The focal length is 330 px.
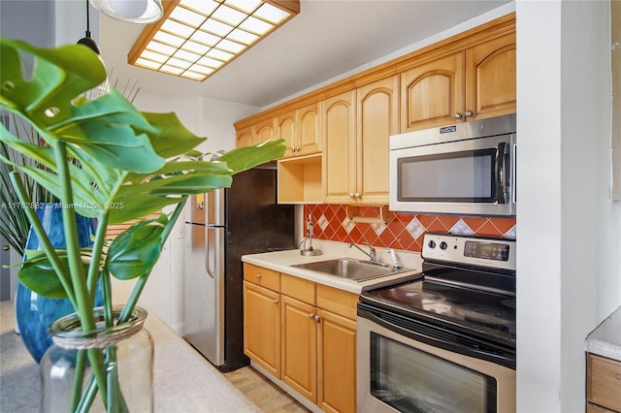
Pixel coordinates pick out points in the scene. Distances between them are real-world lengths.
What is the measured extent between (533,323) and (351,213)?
1698 mm

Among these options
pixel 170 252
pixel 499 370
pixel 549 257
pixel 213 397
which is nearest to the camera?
pixel 213 397

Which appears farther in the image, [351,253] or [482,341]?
[351,253]

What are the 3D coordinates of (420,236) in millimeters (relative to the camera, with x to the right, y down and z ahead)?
(738, 198, 2223)

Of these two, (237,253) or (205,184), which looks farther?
(237,253)

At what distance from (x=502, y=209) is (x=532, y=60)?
684 mm

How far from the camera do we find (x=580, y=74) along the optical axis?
108 cm

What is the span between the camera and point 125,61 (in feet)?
8.16

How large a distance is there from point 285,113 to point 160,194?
2.62 m

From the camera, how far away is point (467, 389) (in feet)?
4.34

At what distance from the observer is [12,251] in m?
1.12

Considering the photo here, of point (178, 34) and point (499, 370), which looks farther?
point (178, 34)

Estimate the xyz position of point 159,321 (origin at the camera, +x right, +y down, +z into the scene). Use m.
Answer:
(-0.48, 0.36, 1.05)

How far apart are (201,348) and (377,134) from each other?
7.78 ft

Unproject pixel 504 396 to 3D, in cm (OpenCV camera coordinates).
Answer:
(69, 68, 119)

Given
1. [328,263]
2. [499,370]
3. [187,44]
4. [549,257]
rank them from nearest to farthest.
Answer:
[549,257] → [499,370] → [187,44] → [328,263]

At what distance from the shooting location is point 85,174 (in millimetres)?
347

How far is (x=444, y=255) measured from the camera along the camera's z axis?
76.2 inches

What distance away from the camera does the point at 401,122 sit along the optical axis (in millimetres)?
1993

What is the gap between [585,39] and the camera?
1.12 m

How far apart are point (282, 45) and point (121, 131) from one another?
2.24 meters

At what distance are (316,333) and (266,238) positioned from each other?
1098 millimetres

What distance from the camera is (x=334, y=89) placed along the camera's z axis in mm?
2396
